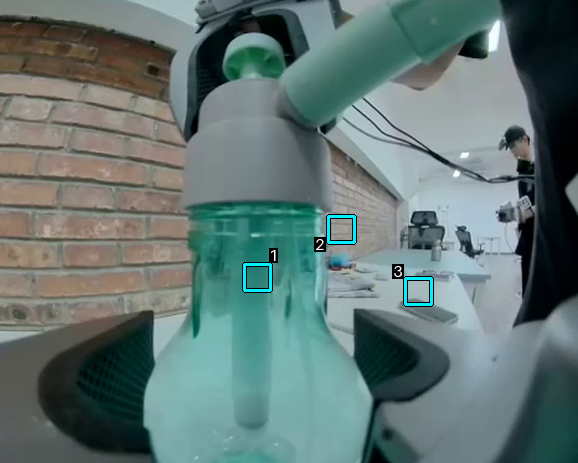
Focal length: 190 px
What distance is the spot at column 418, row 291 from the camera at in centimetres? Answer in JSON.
{"answer_cm": 58.9}

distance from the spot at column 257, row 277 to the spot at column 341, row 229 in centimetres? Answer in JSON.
{"answer_cm": 108.8}

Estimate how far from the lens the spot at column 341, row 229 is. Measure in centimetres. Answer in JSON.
{"answer_cm": 109.8}

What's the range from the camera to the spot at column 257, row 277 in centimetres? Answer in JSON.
{"answer_cm": 5.7}

